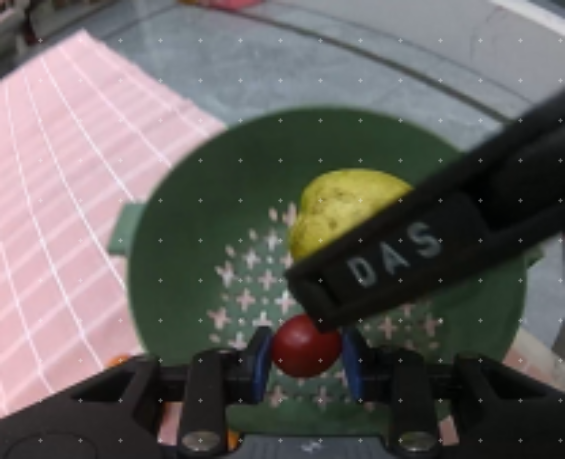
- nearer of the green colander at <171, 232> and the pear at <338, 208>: The pear
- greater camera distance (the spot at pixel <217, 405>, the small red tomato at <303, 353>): The small red tomato at <303, 353>
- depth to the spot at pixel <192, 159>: 8 in
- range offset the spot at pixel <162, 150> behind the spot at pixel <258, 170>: 4 in
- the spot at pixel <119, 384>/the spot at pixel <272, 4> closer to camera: The spot at pixel <119, 384>
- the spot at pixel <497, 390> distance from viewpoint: 3 in
